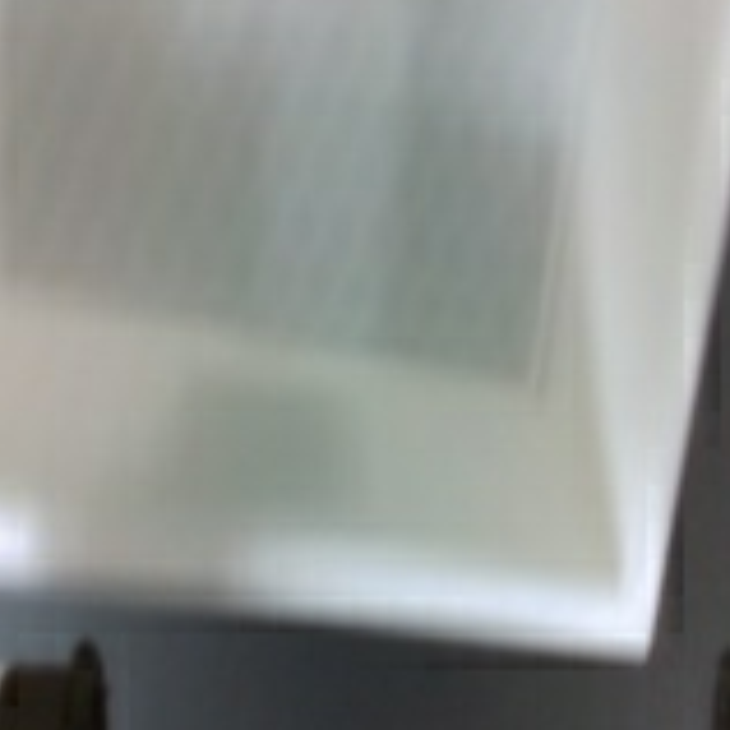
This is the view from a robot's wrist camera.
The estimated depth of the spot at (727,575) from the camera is 150 mm.
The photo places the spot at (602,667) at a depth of 151 mm.
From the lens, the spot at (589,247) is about 131 mm away.
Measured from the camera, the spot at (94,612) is 137 mm away.
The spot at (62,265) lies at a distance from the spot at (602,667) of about 113 mm.
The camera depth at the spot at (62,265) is 123 mm.
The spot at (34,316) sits 124 mm from the camera.
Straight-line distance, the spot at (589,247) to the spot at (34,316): 97 mm.
